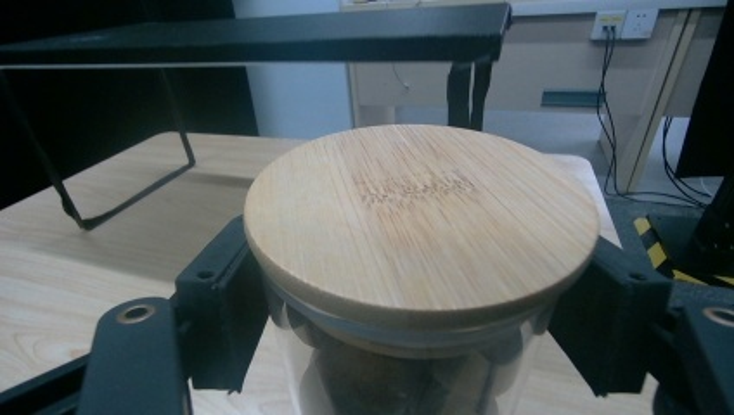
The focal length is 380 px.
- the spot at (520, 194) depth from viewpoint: 3.0 inches.
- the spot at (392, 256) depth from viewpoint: 2.4 inches.
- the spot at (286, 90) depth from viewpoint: 69.6 inches.
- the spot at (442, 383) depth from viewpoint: 2.4 inches.
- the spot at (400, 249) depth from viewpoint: 2.5 inches.
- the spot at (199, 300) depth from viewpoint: 2.6 inches.
